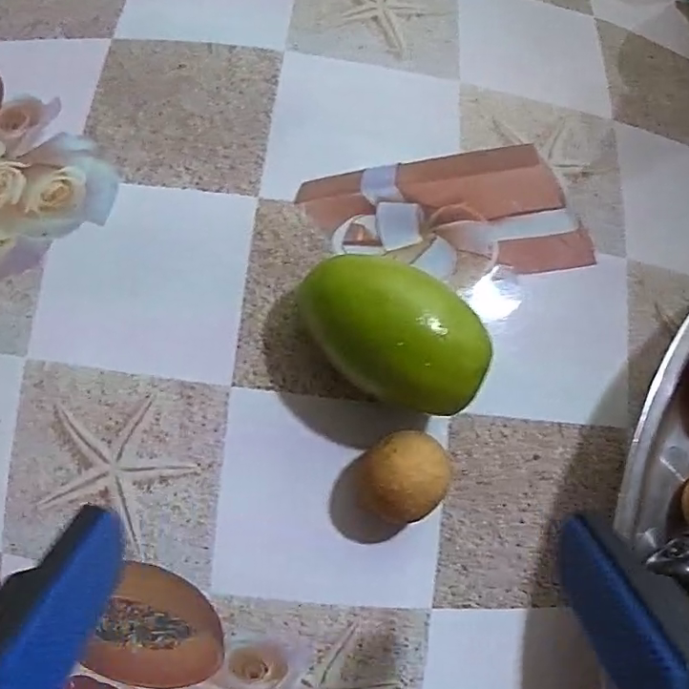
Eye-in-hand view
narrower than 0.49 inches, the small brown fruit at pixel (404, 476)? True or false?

False.

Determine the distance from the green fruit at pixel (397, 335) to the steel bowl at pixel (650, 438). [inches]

3.2 inches.

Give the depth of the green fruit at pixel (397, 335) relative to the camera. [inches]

5.9 inches.

